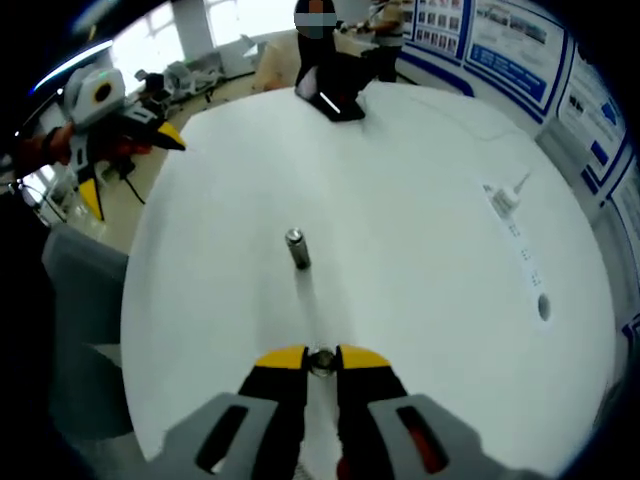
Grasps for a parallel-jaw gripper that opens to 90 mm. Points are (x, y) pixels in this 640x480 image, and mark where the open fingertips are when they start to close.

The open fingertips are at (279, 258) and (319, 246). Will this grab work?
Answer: Yes

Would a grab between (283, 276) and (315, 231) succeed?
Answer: Yes

